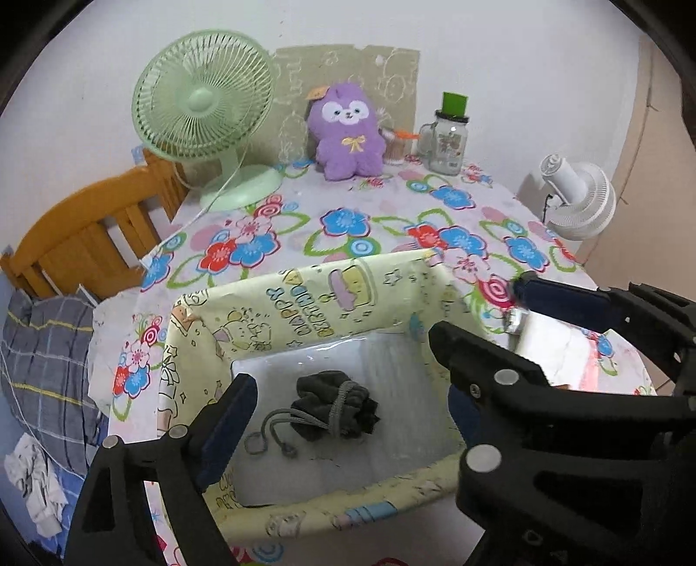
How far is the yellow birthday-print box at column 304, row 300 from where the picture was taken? roughly 7.6 inches
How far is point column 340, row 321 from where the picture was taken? roughly 8.6 inches
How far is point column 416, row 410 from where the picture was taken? roughly 7.9 inches
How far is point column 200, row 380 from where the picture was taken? roughly 6.4 inches
